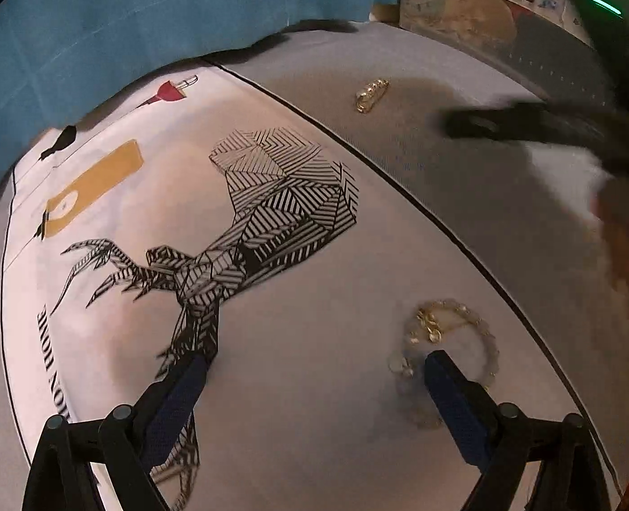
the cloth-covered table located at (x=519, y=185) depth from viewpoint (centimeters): 16.8
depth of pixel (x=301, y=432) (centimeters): 9.7
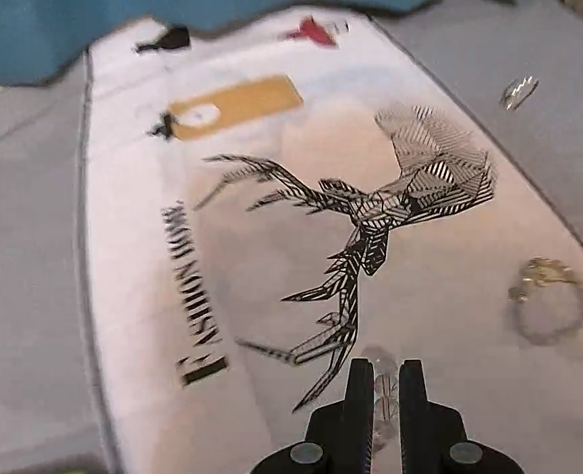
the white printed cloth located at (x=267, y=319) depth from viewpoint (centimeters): 22.6
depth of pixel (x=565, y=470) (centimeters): 15.5
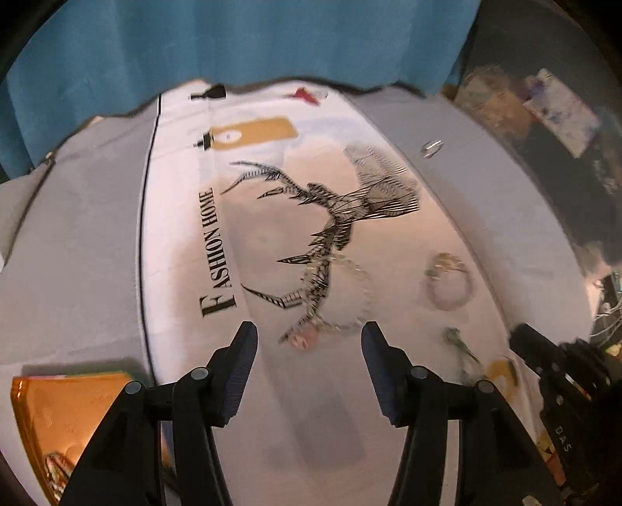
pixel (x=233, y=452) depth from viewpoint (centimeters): 12.1
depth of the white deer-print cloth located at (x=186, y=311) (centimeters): 16.2
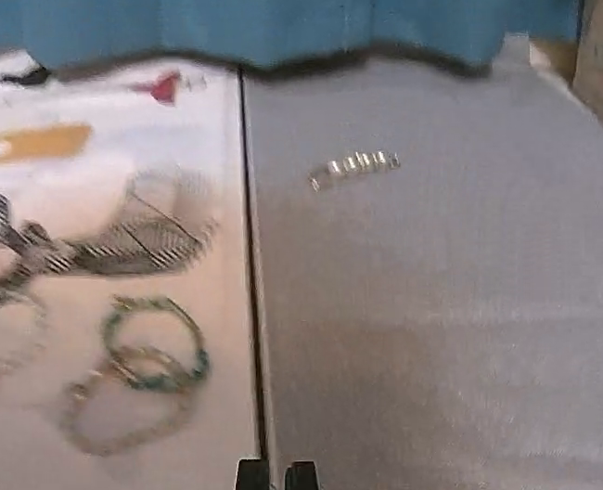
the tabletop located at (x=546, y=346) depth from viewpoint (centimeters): 26.8
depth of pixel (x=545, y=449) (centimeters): 21.9
